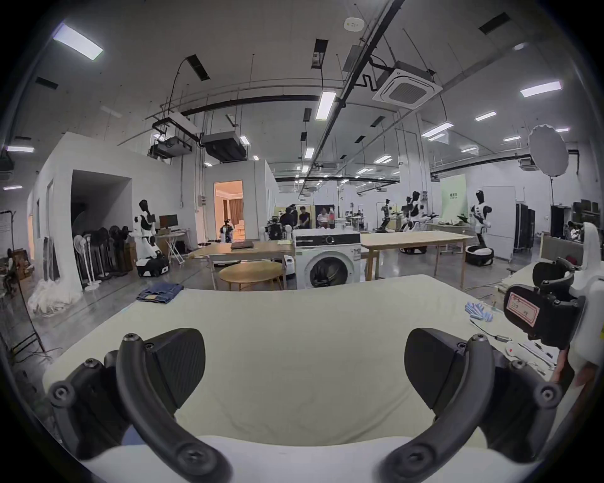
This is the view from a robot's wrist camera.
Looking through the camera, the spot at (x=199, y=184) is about 5.4 metres away.
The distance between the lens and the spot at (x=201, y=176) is 5.4 metres.
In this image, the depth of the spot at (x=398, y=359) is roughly 0.4 metres.
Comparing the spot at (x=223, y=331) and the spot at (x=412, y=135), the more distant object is the spot at (x=412, y=135).
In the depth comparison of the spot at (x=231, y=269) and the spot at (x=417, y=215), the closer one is the spot at (x=231, y=269).
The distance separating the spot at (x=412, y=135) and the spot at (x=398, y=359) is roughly 7.7 metres.
